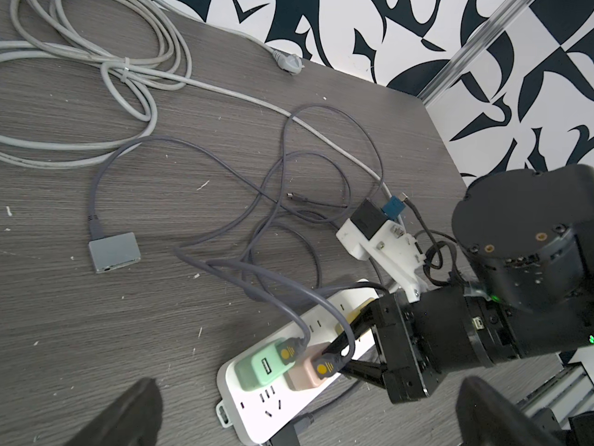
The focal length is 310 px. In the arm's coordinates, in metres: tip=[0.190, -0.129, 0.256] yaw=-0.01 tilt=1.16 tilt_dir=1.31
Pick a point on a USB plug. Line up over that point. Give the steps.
USB plug: pixel (324, 365)
Where the gripper would land: (167, 438)
Gap right in the image ≈ 0.108 m
Gap up in the image ≈ 0.049 m
Image right, in the arm's axes = (cos(yaw), sin(yaw)) = (cos(-0.01), sin(-0.01)) = (1.000, -0.010)
Image up, in the arm's axes = (-sin(yaw), cos(yaw)) = (0.010, 1.000)
Move = gap right × image right + gap up × image up = 0.108 × (1.000, -0.010) + 0.049 × (0.010, 1.000) = (0.108, 0.048) m
Target = tip + move = (0.190, -0.129) + (0.108, 0.048) = (0.298, -0.081) m
Distance to move = √(0.108² + 0.048²) = 0.118 m
Lined up to begin with (within 0.02 m)? 0.118 ≥ 0.02, so no
